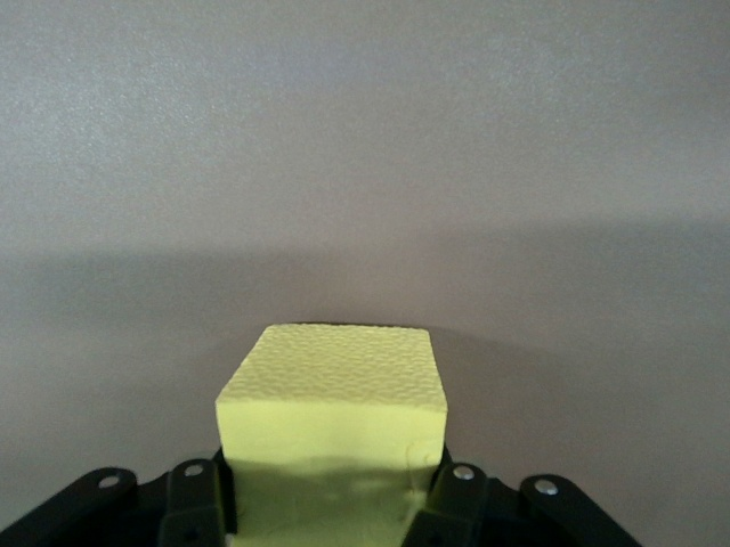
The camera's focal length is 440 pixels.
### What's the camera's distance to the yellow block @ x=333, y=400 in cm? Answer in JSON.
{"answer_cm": 11.6}

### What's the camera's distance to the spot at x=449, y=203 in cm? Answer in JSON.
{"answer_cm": 16.1}

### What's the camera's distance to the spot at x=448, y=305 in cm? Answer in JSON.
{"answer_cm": 16.9}

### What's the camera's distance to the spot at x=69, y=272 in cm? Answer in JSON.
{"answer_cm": 17.4}

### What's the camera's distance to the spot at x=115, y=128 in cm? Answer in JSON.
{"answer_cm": 16.1}

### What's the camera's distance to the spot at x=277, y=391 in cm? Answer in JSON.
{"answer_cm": 11.8}

